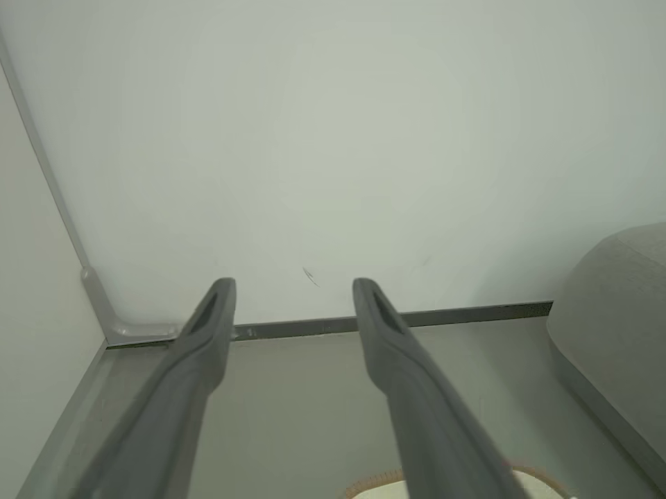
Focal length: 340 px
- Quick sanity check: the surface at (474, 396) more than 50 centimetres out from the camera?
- Yes
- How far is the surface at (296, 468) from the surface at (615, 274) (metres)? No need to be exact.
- ~0.64 metres
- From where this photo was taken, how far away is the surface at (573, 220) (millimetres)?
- ~817 millimetres
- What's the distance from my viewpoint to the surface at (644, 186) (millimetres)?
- ~791 millimetres
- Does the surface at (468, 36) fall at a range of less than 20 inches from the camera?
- No
